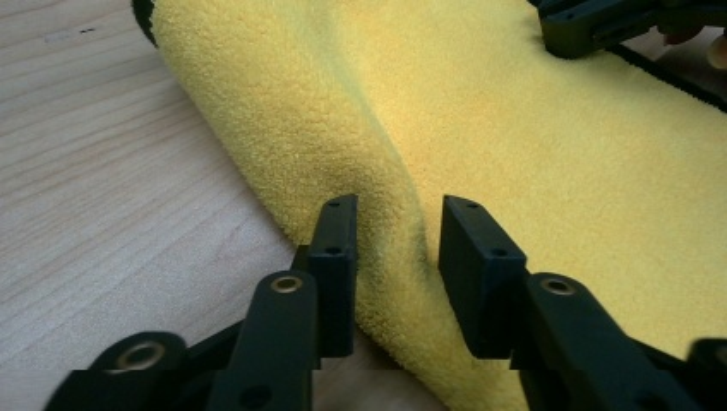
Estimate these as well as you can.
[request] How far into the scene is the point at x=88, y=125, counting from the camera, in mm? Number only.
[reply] 121
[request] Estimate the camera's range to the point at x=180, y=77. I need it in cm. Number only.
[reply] 10.2
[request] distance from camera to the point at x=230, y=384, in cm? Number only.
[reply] 4.7
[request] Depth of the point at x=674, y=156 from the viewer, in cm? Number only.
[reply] 14.5
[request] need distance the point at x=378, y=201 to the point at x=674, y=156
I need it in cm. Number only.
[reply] 13.1
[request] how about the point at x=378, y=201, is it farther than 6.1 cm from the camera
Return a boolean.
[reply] true
